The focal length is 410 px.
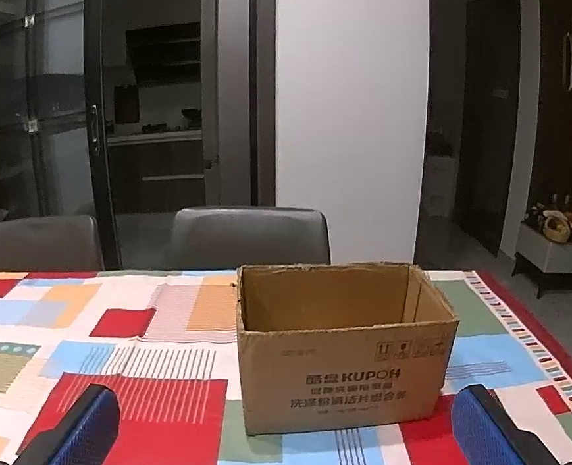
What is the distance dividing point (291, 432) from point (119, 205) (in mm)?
3599

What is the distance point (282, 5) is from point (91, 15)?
80.6 centimetres

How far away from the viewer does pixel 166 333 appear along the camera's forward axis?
634 mm

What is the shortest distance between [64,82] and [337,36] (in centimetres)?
117.1

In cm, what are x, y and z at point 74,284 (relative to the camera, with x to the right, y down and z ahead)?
(-46.7, 10.5, 80.0)

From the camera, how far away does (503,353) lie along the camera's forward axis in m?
0.570

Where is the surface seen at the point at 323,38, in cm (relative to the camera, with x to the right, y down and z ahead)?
(14.0, -73.6, 140.4)

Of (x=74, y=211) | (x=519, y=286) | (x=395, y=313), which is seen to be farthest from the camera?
(x=519, y=286)

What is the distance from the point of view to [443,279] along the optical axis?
82.8 cm

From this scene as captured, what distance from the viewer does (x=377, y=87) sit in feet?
4.821

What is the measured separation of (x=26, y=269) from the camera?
0.879 m

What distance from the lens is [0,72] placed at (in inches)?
57.71

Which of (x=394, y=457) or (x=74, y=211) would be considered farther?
(x=74, y=211)

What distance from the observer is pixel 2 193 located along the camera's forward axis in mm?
1671

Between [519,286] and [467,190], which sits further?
[467,190]

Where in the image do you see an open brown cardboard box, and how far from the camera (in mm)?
(343, 352), 391 mm

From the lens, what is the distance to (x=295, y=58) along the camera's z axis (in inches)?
56.29

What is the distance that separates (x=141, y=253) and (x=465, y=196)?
282.5 centimetres
